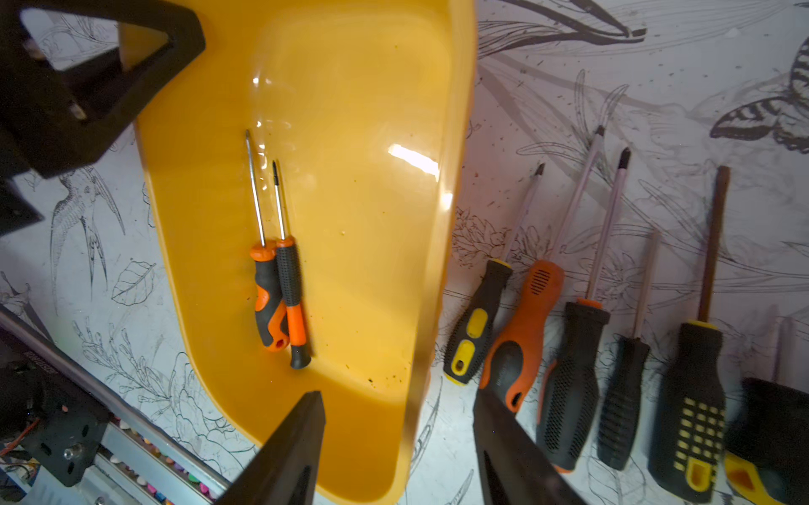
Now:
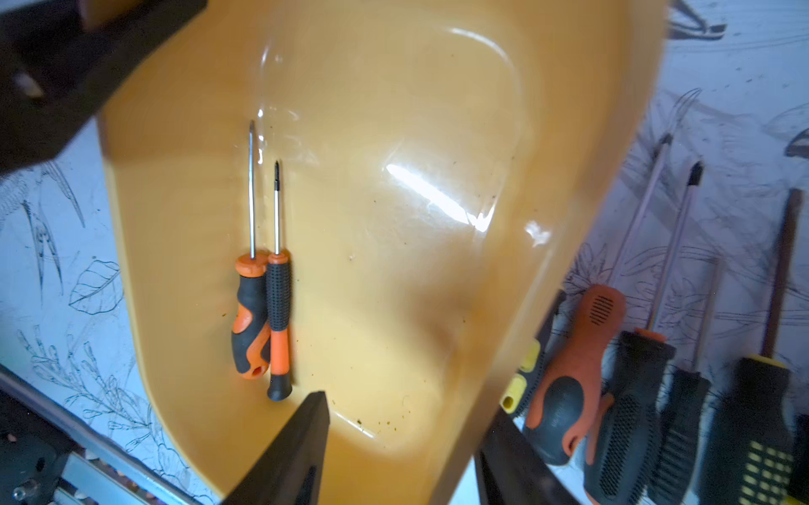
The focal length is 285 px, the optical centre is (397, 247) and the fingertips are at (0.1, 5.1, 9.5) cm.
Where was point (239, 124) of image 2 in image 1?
[242, 135]
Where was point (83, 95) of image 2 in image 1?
[114, 117]
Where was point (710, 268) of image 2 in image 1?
[647, 242]
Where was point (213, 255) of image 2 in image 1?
[232, 247]
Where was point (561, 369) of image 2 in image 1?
[505, 335]
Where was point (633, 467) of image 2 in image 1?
[571, 422]
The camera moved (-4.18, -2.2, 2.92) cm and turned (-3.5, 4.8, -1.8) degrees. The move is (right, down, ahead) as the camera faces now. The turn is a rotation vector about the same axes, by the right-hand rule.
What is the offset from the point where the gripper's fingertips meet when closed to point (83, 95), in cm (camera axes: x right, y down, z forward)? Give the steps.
Match in image 1: (114, 117)
Lens distortion: small
With the camera's turn undone = (114, 117) rotated by (3.5, -4.8, 1.8) degrees = (56, 71)
Disparity in x = 56 - 83 = -27 px
Pixels from centre = 56 - 397 = -341 px
Depth = (focal length * move right - pixels from centre * move ahead) / disparity = (285 * (-4.18) - (-341) * 2.92) / (-27) = (-1191.3 - (-995.72)) / (-27) = -195.58 / (-27) = 7.2 cm
Right of the camera ≈ -8.0 cm
Down from the camera ≈ -3.6 cm
Offset = (right, down, depth) - fingertips = (-8.0, -3.6, 7.2) - (0.1, 5.1, 9.5) = (-8.1, -8.7, -2.3) cm
Would closing now pinch that exact spot? no
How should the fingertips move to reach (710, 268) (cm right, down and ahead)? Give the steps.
Match in image 1: (647, 242)
Lens distortion: small
With the camera's turn undone = (647, 242) rotated by (3.5, -4.8, 1.8) degrees = (608, 232)
Disparity in x = 608 - 710 = -102 px
Pixels from centre = 608 - 397 = 211 px
Depth = (focal length * move right - pixels from centre * move ahead) / disparity = (285 * (-4.18) - 211 * 2.92) / (-102) = (-1191.3 - 616.12) / (-102) = -1807.42 / (-102) = 17.7 cm
Right of the camera = (x - centre x) * depth / focal length = (710 - 397) * 17.7 / 285 = 19.4 cm
Down from the camera = (y - centre y) * depth / focal length = (268 - 247) * 17.7 / 285 = 1.3 cm
Offset = (right, down, depth) - fingertips = (19.4, 1.3, 17.7) - (0.1, 5.1, 9.5) = (19.3, -3.8, 8.2) cm
Would closing now pinch that exact spot? no
